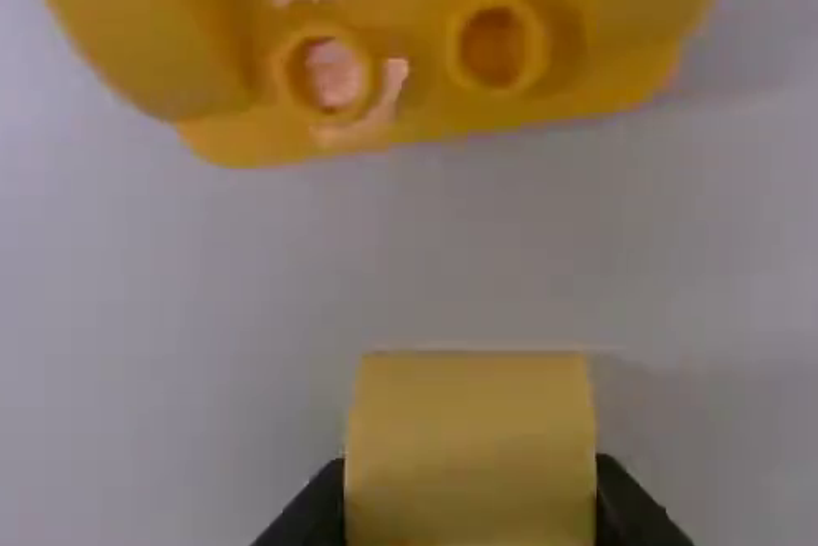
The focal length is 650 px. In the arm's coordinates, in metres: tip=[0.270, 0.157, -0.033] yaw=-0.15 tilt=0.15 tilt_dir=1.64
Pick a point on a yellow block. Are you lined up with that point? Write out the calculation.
Yellow block: pixel (471, 416)
Where the gripper would land: (474, 493)
Gap right in the image: about -0.001 m
Gap up in the image: about 0.018 m
Image right, in the arm's axes = (cos(yaw), sin(yaw)) = (cos(-0.15), sin(-0.15)) = (0.989, -0.149)
Image up, in the arm's axes = (-sin(yaw), cos(yaw)) = (0.149, 0.989)
Move = gap right * image right + gap up * image up = -0.001 * (0.989, -0.149) + 0.018 * (0.149, 0.989) = (0.002, 0.018) m
Goal = tip + move = (0.270, 0.157) + (0.002, 0.018) = (0.272, 0.175) m
Length of the move = sqrt(0.002^2 + 0.018^2) = 0.018 m
Lined up (within 0.02 m)? 0.018 < 0.02, so yes
